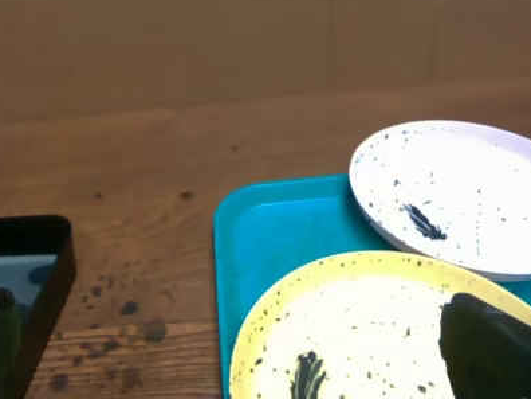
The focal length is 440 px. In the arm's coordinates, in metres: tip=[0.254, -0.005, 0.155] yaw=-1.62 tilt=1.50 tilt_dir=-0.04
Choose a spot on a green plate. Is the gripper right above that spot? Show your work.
Green plate: at (389, 327)
Where the gripper would land: below the picture
Error right in the picture ≈ 0.090 m
Error up in the picture ≈ 0.119 m
Picture right, in the arm's axes = (cos(yaw), sin(yaw)) = (cos(-1.62), sin(-1.62)) = (-0.049, -0.999)
Picture up, in the arm's axes = (-sin(yaw), cos(yaw)) = (0.999, -0.049)
Move = error right * picture right + error up * picture up = 0.090 * (-0.049, -0.999) + 0.119 * (0.999, -0.049) = (0.114, -0.096) m
New position = tip + move = (0.254, -0.005) + (0.114, -0.096) = (0.368, -0.101) m
Distance to move = sqrt(0.114^2 + (-0.096)^2) = 0.149 m
Lined up (within 0.02 m)? 0.149 >= 0.02, so no
